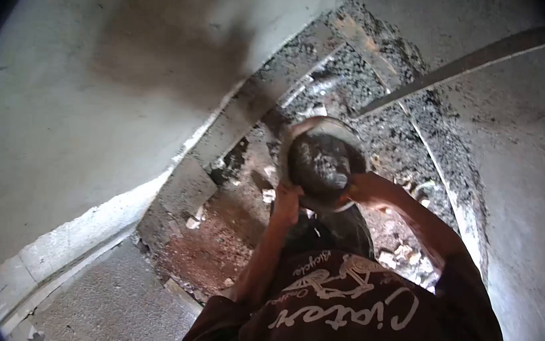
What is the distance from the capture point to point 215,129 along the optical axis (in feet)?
4.638

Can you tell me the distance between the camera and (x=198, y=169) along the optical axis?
1558 millimetres

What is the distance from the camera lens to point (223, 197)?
62.09 inches

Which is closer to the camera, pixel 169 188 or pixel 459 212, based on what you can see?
pixel 459 212

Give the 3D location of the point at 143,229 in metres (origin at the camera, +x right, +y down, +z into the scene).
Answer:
(-1.606, 0.714, 2.094)

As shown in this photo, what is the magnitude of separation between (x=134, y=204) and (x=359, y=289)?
176.8 cm

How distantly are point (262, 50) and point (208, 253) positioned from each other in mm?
1659

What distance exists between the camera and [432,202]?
3.566ft

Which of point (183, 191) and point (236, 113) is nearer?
point (236, 113)

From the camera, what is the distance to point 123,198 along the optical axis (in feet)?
3.879

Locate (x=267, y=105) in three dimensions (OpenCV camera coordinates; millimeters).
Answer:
(-32, -409, 1254)

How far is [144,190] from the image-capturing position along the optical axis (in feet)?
4.677

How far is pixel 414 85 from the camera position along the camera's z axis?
21.13 inches

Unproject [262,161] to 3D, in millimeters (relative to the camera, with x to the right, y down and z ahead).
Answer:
(-67, -63, 1429)

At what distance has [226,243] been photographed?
65.51 inches

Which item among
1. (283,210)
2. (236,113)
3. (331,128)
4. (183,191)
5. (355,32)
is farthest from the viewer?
(183,191)

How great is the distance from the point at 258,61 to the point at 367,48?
62.1 centimetres

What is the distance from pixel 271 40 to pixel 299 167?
697 millimetres

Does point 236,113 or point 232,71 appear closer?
point 232,71

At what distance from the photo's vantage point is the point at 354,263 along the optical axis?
1.039 feet

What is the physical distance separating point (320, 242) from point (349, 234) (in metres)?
0.100

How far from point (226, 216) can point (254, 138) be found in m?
0.695

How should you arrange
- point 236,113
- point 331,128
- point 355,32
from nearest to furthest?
point 331,128
point 355,32
point 236,113
